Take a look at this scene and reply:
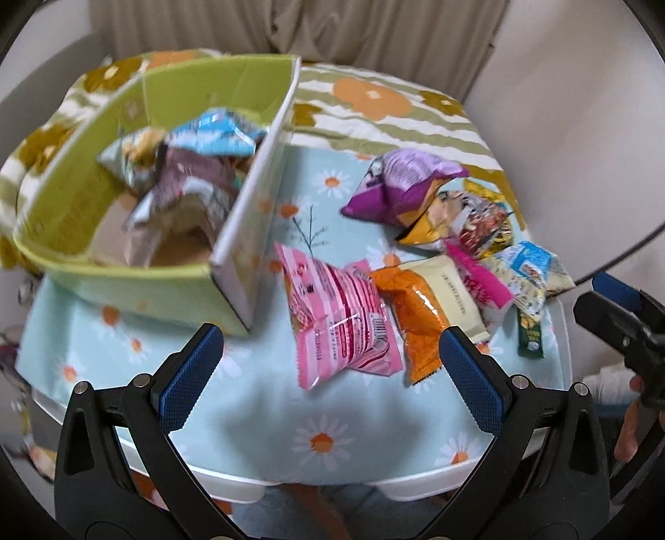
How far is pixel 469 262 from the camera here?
245 mm

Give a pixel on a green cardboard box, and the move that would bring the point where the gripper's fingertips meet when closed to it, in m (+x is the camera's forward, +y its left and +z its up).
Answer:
(162, 96), offset (0.148, 0.264, 0.287)

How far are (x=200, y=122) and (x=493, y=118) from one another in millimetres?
1279

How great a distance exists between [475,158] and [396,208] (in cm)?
76.0

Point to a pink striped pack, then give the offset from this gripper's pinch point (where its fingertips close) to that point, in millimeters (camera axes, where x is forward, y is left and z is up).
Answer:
[337, 320], offset (66, -6, -16)

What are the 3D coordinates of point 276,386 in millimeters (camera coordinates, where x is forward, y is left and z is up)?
(219, 51, -126)

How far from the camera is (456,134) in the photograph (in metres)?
0.858

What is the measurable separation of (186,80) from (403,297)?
424 mm

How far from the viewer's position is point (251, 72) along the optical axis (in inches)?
11.31

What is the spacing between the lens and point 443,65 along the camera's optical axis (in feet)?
3.345

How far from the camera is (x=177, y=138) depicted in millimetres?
238

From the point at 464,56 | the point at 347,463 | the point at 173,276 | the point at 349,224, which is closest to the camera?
the point at 173,276

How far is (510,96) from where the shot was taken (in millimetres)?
783

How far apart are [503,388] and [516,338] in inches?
12.20

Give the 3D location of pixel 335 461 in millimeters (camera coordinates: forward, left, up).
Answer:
(187, -5, -198)

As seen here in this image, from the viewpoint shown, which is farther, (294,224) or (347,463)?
(294,224)

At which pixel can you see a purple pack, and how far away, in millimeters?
(399, 187), 266 millimeters

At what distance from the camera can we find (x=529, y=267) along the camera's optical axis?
244 mm

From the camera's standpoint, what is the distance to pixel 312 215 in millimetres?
329

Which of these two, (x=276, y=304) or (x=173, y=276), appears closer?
(x=173, y=276)
